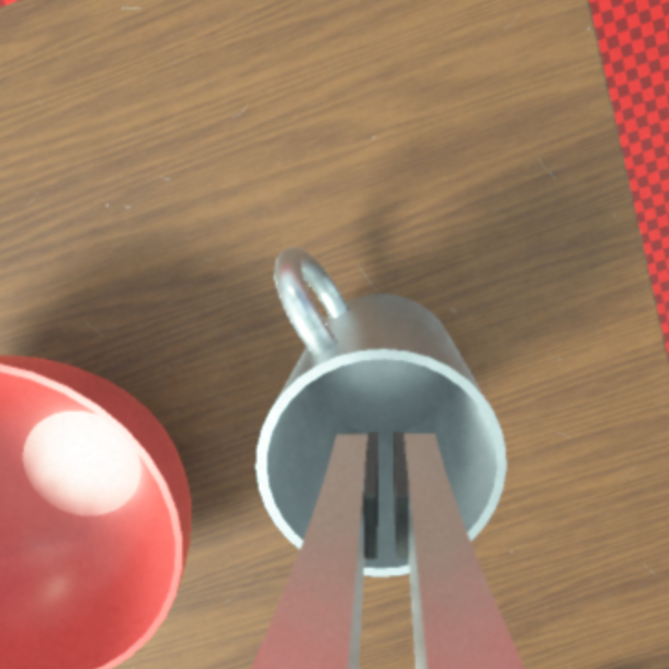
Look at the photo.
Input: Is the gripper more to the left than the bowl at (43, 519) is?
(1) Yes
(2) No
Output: 2
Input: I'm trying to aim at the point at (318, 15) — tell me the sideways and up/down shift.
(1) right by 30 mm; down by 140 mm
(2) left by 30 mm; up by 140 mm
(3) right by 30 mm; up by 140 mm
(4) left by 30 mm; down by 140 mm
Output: 2
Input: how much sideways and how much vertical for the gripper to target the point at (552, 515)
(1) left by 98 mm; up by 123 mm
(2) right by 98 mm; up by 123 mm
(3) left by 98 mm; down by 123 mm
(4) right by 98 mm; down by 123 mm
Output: 4
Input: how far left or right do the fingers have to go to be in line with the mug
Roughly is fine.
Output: left by 7 mm
